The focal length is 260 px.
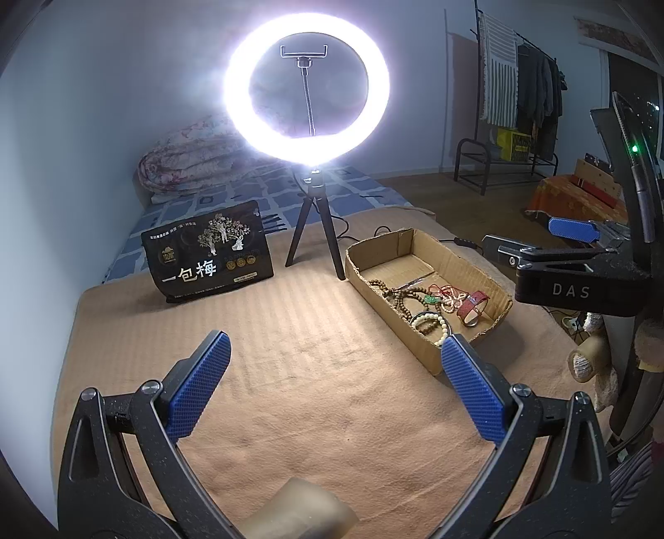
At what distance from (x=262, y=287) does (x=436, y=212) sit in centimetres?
125.9

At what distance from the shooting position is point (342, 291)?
0.453 metres

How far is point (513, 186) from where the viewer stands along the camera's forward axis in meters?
1.801

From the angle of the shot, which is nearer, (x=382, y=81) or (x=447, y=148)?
(x=382, y=81)

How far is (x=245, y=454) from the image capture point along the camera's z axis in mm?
226

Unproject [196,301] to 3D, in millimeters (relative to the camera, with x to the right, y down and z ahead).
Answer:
(-264, 76, 441)

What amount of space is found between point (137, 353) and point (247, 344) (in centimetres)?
22.0

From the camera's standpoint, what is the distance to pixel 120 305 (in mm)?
421

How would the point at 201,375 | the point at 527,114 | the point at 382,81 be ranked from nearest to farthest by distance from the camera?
the point at 201,375 → the point at 382,81 → the point at 527,114

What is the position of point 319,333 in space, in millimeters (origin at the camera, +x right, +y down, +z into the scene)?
(-21, 109, 380)

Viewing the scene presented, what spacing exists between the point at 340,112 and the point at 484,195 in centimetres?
172.6

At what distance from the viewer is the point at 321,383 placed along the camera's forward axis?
1.016 feet

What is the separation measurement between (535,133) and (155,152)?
2.826 meters

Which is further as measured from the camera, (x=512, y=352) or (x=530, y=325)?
(x=530, y=325)

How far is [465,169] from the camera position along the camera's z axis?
2066 mm

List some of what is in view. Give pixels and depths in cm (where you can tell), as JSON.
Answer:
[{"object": "cardboard box", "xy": [422, 340], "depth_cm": 29.0}, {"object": "ring light", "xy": [307, 89]}, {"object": "tan blanket", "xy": [291, 373], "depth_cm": 32.3}, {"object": "black snack bag", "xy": [208, 257], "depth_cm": 42.8}]

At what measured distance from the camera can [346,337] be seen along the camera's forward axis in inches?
14.57

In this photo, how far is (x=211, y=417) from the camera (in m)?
0.262
